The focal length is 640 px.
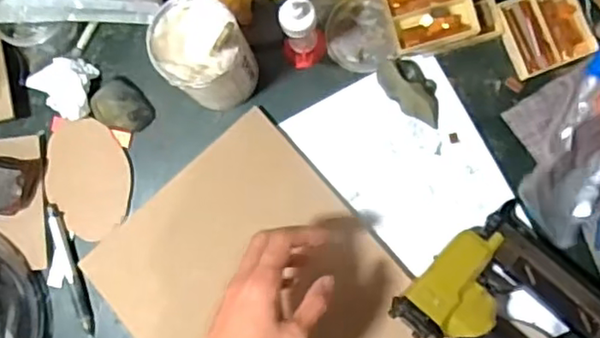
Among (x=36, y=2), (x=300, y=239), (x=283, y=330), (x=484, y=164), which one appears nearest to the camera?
(x=283, y=330)

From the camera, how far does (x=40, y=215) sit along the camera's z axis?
2.085 feet

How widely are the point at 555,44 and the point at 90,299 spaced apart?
51.4 centimetres

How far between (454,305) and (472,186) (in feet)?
0.393

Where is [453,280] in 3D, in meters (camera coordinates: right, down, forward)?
(0.132, 0.097, 0.565)

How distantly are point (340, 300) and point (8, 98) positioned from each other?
0.391 metres

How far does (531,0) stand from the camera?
0.615 m

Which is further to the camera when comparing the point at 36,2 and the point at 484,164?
the point at 484,164

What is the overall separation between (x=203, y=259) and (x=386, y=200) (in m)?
0.187

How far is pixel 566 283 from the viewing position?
1.900ft

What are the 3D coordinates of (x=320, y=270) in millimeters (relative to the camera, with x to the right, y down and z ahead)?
(18, 96, 599)

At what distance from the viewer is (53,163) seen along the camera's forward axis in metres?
0.643

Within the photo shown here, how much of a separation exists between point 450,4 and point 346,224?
0.226 m

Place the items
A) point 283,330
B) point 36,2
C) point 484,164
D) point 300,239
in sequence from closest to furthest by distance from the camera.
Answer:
point 283,330
point 300,239
point 36,2
point 484,164

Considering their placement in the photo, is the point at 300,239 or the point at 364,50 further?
the point at 364,50

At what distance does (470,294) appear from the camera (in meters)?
0.568

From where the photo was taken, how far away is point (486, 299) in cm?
56.8

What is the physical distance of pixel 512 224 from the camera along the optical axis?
1.937 ft

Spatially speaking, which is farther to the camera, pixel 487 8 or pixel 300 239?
pixel 487 8

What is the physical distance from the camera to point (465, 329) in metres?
0.562

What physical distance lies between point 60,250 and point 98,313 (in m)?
0.076

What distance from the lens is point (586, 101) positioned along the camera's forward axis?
503 millimetres

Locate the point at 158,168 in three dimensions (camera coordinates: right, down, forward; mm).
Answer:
(-145, -1, 641)
